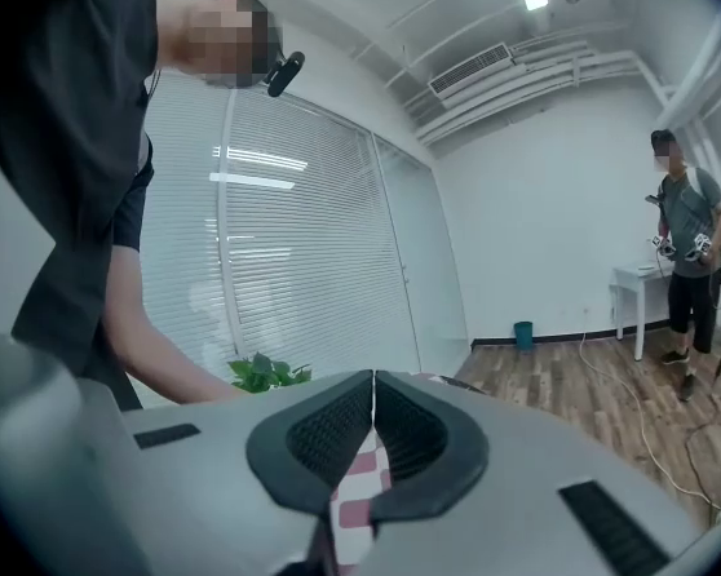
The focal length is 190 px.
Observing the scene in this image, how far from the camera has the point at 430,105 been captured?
1.730 m

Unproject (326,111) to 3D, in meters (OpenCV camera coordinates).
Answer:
(-0.267, -1.217, 1.064)

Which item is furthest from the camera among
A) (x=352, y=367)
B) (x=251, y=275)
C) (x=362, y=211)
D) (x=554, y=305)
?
(x=554, y=305)

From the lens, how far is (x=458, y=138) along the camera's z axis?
1.892 metres

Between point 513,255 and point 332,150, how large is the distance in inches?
78.14

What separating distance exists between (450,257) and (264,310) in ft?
6.174

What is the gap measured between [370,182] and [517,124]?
2.020 m

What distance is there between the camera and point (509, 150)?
150.8 cm

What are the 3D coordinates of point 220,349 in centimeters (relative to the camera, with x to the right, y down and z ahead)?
(-50.5, 22.2, 61.7)

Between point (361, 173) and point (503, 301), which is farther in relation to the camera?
point (503, 301)

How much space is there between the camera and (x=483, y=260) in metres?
1.911

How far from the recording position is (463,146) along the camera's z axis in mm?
1871

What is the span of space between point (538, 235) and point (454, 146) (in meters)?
1.500

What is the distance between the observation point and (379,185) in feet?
4.335

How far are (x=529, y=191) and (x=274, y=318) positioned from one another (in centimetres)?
248.6

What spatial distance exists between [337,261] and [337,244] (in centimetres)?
9.3

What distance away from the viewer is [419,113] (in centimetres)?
186.4

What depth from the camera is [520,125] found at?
1348 millimetres

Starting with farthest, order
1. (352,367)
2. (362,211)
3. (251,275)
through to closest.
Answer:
(362,211) → (352,367) → (251,275)

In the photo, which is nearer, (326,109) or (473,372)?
(326,109)

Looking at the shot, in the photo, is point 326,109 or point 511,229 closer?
point 326,109

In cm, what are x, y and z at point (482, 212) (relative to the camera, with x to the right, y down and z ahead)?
(136.1, -85.0, 184.6)

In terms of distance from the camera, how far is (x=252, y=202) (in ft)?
2.465
